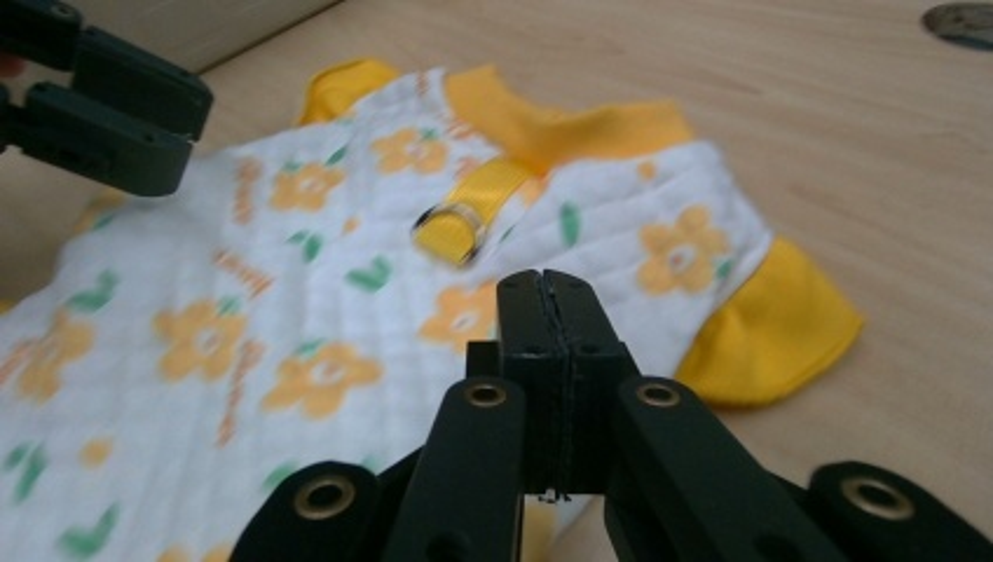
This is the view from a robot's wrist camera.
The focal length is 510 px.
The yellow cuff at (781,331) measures 3.1 cm across.
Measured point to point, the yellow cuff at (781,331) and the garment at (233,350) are 16.1 cm apart.
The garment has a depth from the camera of 15.4 cm.
